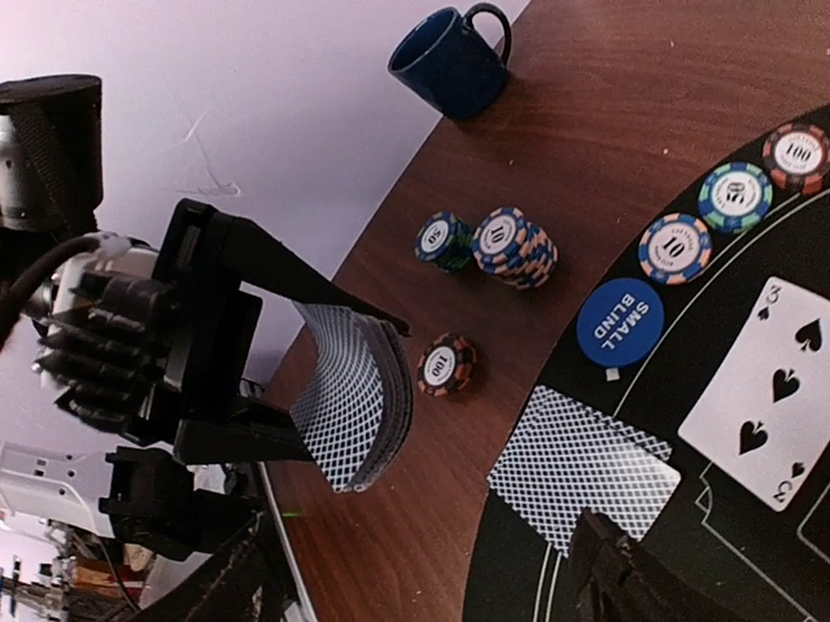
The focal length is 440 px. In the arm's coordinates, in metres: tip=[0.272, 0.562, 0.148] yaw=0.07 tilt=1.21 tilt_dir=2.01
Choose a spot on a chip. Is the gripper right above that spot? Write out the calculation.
Chip: at (676, 246)
Going straight down, the gripper lands at: (621, 548)
Offset right in the image ≈ 0.069 m
Offset up in the image ≈ 0.129 m
Image right, in the arm's axes = (cos(yaw), sin(yaw)) = (cos(0.07), sin(0.07)) = (0.998, 0.070)
Image up, in the arm's axes = (-sin(yaw), cos(yaw)) = (-0.070, 0.998)
Move = offset right × image right + offset up × image up = 0.069 × (0.998, 0.070) + 0.129 × (-0.070, 0.998) = (0.060, 0.134) m
Target = tip + move = (0.272, 0.562) + (0.060, 0.134) = (0.332, 0.696) m
Length of the move = √(0.060² + 0.134²) = 0.147 m
Lined up (within 0.02 m)? 0.147 ≥ 0.02, so no
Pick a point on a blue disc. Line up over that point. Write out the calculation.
Blue disc: at (620, 318)
Going straight down, the gripper lands at: (621, 548)
Offset right in the image ≈ 0.028 m
Offset up in the image ≈ 0.109 m
Image right, in the arm's axes = (cos(yaw), sin(yaw)) = (cos(0.07), sin(0.07)) = (0.998, 0.070)
Image up, in the arm's axes = (-sin(yaw), cos(yaw)) = (-0.070, 0.998)
Move = offset right × image right + offset up × image up = 0.028 × (0.998, 0.070) + 0.109 × (-0.070, 0.998) = (0.020, 0.111) m
Target = tip + move = (0.272, 0.562) + (0.020, 0.111) = (0.292, 0.673) m
Length of the move = √(0.020² + 0.111²) = 0.113 m
Lined up before moving (within 0.02 m)? 0.113 ≥ 0.02, so no
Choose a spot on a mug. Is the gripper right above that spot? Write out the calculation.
Mug: at (445, 61)
Going straight down, the gripper lands at: (621, 548)
Offset right in the image ≈ -0.010 m
Offset up in the image ≈ 0.371 m
Image right, in the arm's axes = (cos(yaw), sin(yaw)) = (cos(0.07), sin(0.07)) = (0.998, 0.070)
Image up, in the arm's axes = (-sin(yaw), cos(yaw)) = (-0.070, 0.998)
Move = offset right × image right + offset up × image up = -0.010 × (0.998, 0.070) + 0.371 × (-0.070, 0.998) = (-0.036, 0.370) m
Target = tip + move = (0.272, 0.562) + (-0.036, 0.370) = (0.236, 0.932) m
Length of the move = √((-0.036)² + 0.370²) = 0.372 m
Lined up (within 0.02 m)? 0.372 ≥ 0.02, so no
